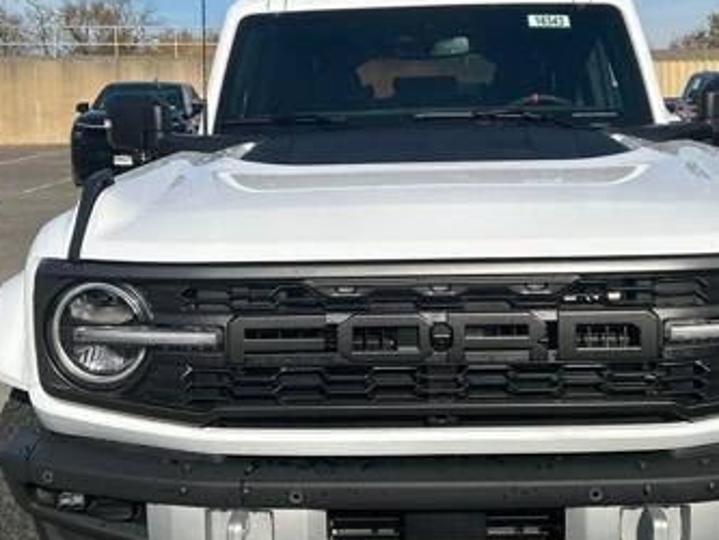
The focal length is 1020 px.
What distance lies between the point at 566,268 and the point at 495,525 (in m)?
0.56

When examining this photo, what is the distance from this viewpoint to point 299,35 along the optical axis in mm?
3870

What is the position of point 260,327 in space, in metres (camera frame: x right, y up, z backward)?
(-0.20, -0.12, -2.14)

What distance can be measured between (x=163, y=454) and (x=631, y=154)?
1558 millimetres

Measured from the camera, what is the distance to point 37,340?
7.42 ft

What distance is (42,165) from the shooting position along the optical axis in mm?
22767

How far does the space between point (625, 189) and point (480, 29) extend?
1640mm

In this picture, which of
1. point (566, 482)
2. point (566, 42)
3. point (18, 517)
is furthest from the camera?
point (566, 42)

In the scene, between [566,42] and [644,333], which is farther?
[566,42]

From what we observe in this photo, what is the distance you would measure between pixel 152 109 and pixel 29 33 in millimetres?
32693

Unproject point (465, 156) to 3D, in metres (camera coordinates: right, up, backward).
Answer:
(0.30, 0.32, -2.86)

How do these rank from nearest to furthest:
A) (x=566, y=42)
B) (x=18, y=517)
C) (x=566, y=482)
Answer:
(x=566, y=482), (x=18, y=517), (x=566, y=42)

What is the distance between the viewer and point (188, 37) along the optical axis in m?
36.0

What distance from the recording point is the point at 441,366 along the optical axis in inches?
83.6

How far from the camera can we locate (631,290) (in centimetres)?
210

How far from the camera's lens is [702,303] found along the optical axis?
211 centimetres

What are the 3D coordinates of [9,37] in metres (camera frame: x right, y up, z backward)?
(-11.62, 7.74, -34.07)

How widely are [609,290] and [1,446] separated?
4.56 feet

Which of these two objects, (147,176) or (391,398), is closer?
(391,398)

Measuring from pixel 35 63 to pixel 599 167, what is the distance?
33.0 m

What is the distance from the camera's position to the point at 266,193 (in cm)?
243

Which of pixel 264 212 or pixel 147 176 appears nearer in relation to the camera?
pixel 264 212

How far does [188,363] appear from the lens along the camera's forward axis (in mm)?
2195
